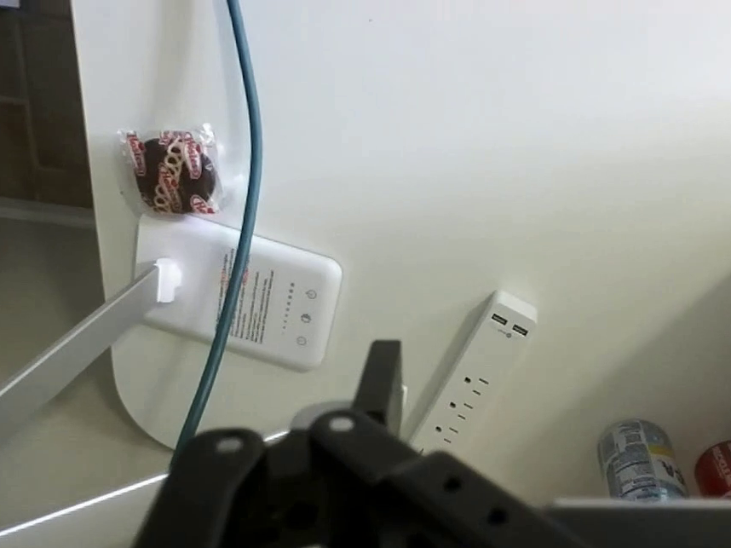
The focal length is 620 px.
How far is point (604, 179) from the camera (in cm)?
48.9
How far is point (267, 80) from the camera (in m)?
0.496
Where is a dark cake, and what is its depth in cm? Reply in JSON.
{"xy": [173, 175], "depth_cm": 50.5}
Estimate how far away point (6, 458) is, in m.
0.622
